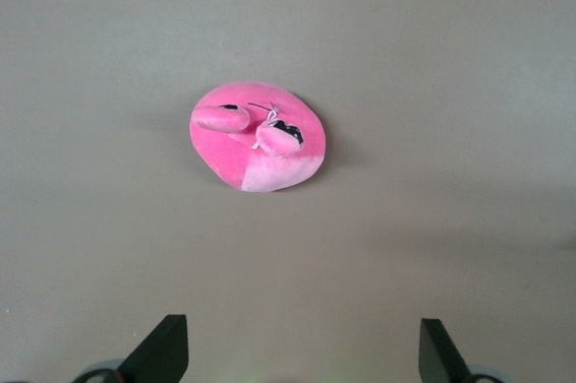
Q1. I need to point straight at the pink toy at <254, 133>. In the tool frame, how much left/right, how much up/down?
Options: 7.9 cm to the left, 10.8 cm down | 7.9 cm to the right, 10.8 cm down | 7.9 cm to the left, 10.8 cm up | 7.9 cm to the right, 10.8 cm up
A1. 7.9 cm to the left, 10.8 cm up

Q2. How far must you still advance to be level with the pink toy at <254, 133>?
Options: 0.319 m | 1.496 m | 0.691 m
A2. 0.319 m

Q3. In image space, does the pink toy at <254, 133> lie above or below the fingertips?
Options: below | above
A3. above

